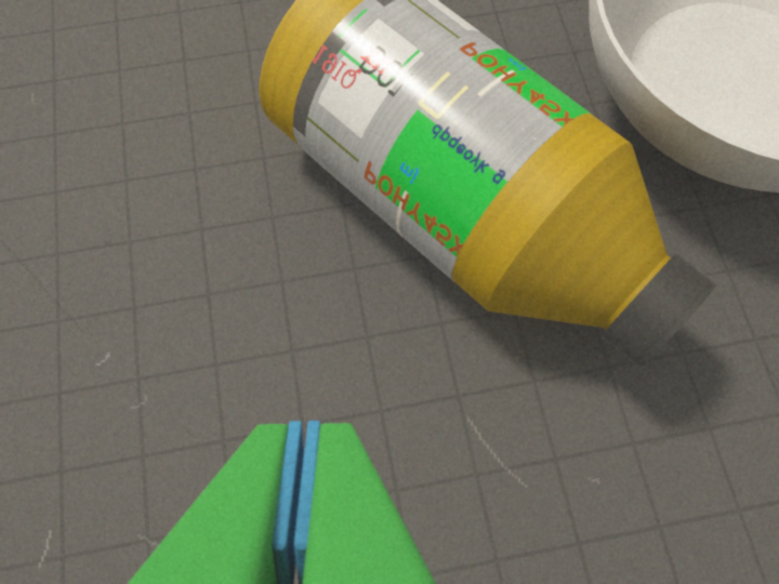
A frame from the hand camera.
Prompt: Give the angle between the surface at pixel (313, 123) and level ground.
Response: 69 deg

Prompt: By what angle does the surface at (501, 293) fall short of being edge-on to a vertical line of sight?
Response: 10 deg

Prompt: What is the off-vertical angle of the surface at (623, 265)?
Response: 54 deg

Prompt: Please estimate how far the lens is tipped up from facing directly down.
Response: 22 deg

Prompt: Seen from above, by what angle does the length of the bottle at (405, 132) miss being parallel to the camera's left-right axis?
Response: 44 deg

